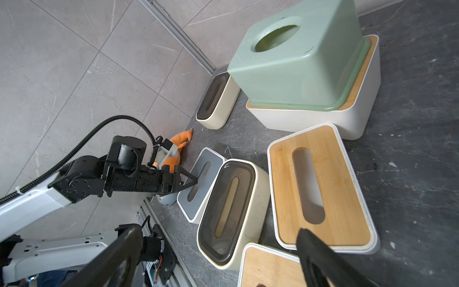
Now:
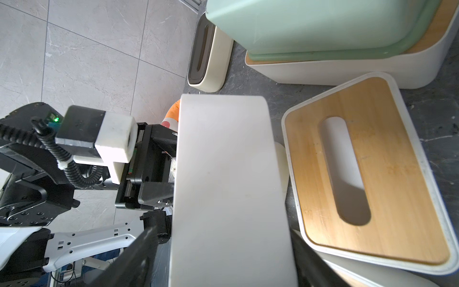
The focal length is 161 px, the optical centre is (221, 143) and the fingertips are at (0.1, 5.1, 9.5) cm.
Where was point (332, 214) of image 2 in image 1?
[299, 216]
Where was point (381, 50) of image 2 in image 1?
[326, 107]
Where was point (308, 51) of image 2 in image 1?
[287, 103]
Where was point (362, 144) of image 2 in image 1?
[319, 165]
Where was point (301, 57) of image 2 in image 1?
[283, 106]
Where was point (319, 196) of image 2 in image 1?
[291, 204]
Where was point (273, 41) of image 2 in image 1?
[267, 93]
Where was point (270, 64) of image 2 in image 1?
[264, 109]
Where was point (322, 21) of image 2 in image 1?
[294, 84]
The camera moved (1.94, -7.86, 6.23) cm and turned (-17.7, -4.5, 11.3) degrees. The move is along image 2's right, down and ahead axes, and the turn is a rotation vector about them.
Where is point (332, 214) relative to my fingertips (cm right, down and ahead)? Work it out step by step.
Match in image 1: (299, 216)
Lens distortion: small
With the camera's turn undone = (299, 216) rotated by (17.7, 4.5, -11.3) degrees = (317, 147)
Disparity in y = 147 - 214 = -67 px
Pixels from centre = 147 - 143 = 4 px
Depth = (focal length · move down - pixels from centre · move ahead) / disparity = (161 · (-7.86) - 4 · 6.23) / (-67) = (-1265.46 - 24.92) / (-67) = -1290.38 / (-67) = 19.3 cm
Right of the camera ≈ 13.4 cm
Down from the camera ≈ 7.9 cm
Offset = (right, down, depth) - fingertips = (13.4, 7.9, 19.3) - (0.1, 5.1, 9.5) = (13.3, 2.8, 9.8) cm
Between the fingers? no
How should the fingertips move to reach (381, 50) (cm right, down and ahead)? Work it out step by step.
Match in image 1: (326, 107)
Lens distortion: small
With the camera's turn undone = (326, 107) rotated by (17.7, 4.5, -11.3) degrees = (347, 17)
Disparity in x = 347 - 381 = -34 px
Pixels from centre = 347 - 221 = 126 px
Depth = (focal length · move right - pixels from centre · move ahead) / disparity = (161 · 1.94 - 126 · 6.23) / (-34) = (312.34 - 784.98) / (-34) = -472.64 / (-34) = 13.9 cm
Right of the camera ≈ 13.9 cm
Down from the camera ≈ -7.5 cm
Offset = (right, down, depth) - fingertips = (13.9, -7.5, 13.9) - (0.1, 5.1, 9.5) = (13.8, -12.6, 4.4) cm
Between the fingers? no
